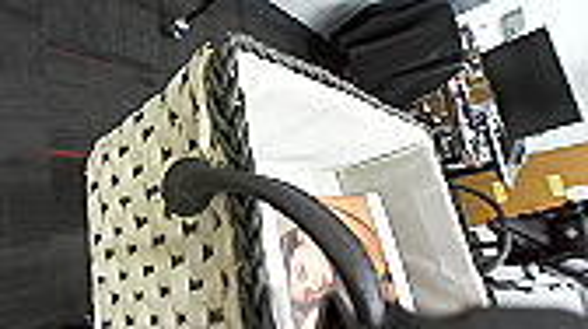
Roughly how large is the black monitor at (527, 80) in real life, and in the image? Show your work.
Physical span ≈ 54.1 cm
Endpoints: (513, 43), (545, 128)
Span in the image = √((545 - 513)² + (128 - 43)²) = 91 px
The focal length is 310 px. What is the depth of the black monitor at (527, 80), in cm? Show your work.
Depth = focal length · physical span / span in the image = 310 · 54.1 / 91 = 184.3 cm
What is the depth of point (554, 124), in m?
1.68
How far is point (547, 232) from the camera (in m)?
0.38
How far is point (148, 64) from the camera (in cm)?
115.7
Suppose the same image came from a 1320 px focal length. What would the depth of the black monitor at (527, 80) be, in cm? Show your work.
Depth = focal length · physical span / span in the image = 1320 · 54.1 / 91 = 784.7 cm
